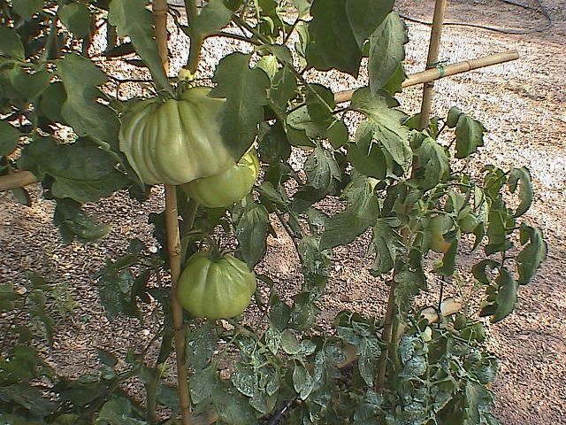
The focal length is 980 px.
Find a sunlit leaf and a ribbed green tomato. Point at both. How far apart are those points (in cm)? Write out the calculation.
Sunlit leaf: pixel (240, 100), depth ~ 83.5 cm
Ribbed green tomato: pixel (175, 138), depth ~ 87.7 cm
Offset across the image ~ 6.7 cm
Depth offset = 87.7 - 83.5 = 4.2 cm
Distance = sqrt(offset across the image**2 + depth offset**2) = sqrt(6.7**2 + 4.2**2) = 7.9 cm
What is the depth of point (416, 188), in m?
1.204
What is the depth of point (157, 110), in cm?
88.8
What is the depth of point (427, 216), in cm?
125.8
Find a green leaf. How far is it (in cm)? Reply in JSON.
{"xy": [73, 168], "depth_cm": 87.7}
